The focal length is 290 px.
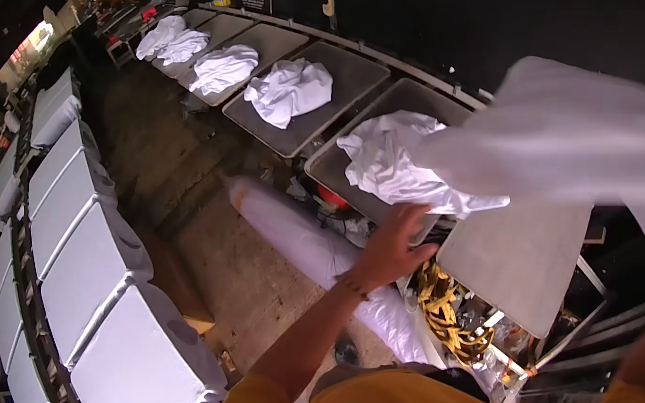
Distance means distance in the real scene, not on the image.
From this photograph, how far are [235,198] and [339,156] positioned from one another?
92.9 cm

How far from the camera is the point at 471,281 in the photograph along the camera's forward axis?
65.0 centimetres

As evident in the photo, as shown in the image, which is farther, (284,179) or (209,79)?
(284,179)

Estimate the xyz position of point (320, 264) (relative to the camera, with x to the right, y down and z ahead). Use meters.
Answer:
(-0.014, 0.315, 1.431)

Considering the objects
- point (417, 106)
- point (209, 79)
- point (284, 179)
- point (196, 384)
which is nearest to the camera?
point (196, 384)

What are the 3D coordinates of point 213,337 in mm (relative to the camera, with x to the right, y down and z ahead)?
(-629, 738, 1408)

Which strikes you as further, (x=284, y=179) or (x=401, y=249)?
(x=284, y=179)

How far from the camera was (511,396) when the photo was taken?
40.99 inches

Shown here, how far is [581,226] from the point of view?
2.125 feet

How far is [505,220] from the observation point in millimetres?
707

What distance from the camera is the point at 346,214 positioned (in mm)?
1387

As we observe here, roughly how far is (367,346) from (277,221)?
0.79m

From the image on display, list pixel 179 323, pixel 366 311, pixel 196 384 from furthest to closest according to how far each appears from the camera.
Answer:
pixel 366 311, pixel 179 323, pixel 196 384

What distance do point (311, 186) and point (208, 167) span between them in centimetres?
90.1

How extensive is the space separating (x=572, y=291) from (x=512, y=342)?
5082 mm

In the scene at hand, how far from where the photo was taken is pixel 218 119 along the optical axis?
6.896 ft

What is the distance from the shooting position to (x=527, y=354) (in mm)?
1110

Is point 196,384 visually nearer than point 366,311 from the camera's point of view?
Yes

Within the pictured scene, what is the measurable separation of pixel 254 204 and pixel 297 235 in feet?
0.95

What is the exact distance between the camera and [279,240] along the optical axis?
1524mm

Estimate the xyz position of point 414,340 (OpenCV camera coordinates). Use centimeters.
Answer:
(38.8, 60.3, 110.5)

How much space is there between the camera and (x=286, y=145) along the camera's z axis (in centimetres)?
91.1

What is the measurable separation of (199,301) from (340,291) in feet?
4.65
